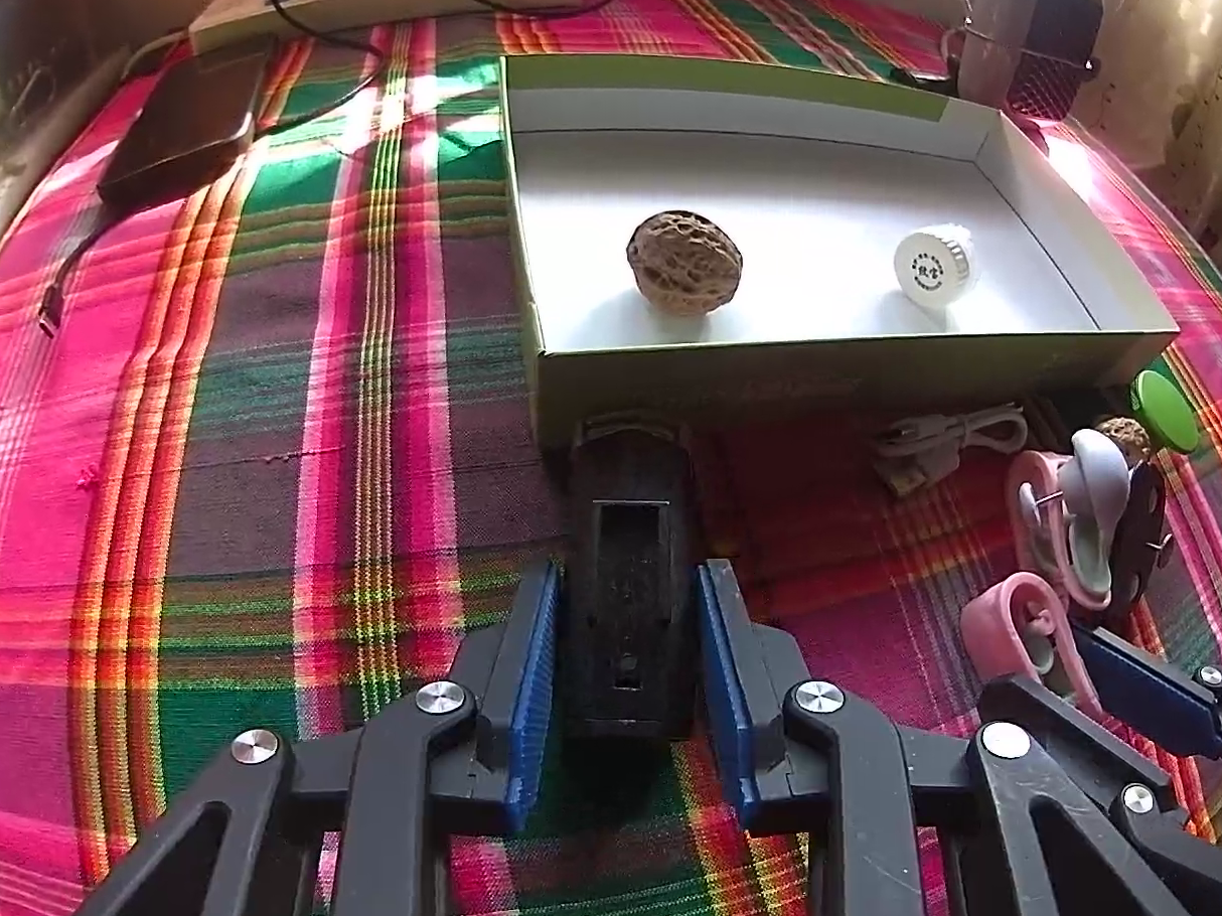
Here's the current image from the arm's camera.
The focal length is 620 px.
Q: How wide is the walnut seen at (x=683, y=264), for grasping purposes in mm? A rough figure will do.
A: I'd estimate 28 millimetres.
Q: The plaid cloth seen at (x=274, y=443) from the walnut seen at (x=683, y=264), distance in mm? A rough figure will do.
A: It's about 115 millimetres.
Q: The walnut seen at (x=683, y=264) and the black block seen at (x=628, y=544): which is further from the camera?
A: The walnut lies farther out.
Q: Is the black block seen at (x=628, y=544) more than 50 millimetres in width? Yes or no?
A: No.
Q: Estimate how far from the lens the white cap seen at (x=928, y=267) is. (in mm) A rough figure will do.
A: Maybe 183 millimetres.
